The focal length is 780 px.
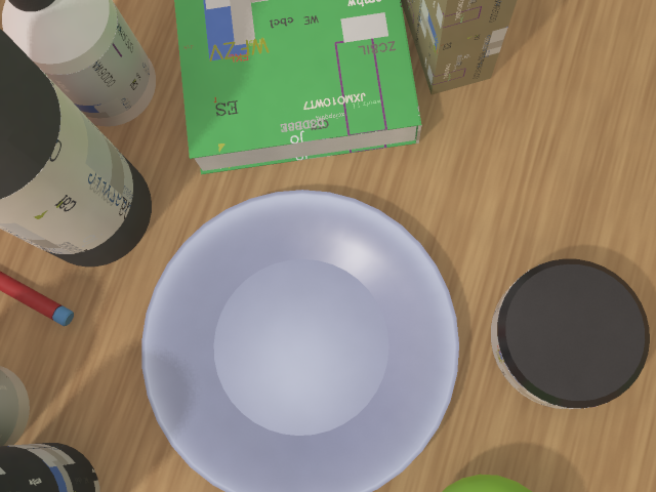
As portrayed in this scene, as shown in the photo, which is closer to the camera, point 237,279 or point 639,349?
point 639,349

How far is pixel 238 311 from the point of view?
1.588ft

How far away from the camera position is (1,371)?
0.472 metres

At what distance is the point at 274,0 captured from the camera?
1.629 ft

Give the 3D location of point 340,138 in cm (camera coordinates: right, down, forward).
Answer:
(0.8, -6.6, 48.4)

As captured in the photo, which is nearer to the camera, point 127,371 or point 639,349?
point 639,349

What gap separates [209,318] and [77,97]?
0.156m

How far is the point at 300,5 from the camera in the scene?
1.623 feet

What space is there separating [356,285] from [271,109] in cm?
12.1

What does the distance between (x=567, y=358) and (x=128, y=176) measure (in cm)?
27.3

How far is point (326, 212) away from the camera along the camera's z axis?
483 mm

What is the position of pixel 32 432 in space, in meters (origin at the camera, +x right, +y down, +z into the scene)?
(-0.182, 0.114, 0.480)

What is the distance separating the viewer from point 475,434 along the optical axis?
1.521 feet

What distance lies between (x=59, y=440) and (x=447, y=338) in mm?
244

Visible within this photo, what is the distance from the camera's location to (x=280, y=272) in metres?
0.488

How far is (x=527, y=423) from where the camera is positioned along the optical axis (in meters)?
0.463

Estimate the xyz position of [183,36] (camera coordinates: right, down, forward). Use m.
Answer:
(-0.091, -0.133, 0.495)

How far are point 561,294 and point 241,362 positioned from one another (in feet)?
0.635

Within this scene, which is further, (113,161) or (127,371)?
(127,371)

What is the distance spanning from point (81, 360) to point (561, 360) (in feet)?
0.948

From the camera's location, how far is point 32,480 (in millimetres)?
383
